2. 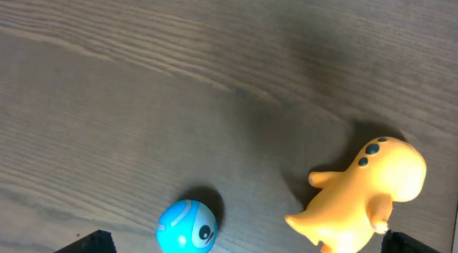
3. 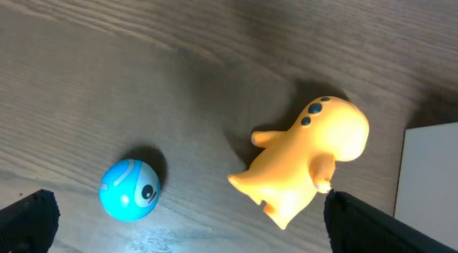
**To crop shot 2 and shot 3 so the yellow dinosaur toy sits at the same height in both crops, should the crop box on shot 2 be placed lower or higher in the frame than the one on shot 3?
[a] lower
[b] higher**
a

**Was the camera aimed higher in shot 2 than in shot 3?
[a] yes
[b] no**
a

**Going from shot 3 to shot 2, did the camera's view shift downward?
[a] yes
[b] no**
b

